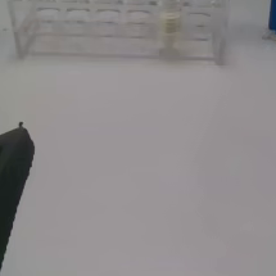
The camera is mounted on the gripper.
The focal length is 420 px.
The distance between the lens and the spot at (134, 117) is 40 centimetres.
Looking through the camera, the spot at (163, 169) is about 35 centimetres away.
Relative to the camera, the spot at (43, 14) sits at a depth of 49 centimetres.
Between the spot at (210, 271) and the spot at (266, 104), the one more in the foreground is the spot at (210, 271).
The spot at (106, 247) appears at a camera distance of 29 centimetres.
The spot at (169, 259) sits 28 centimetres from the camera.
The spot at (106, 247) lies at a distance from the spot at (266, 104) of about 23 centimetres.
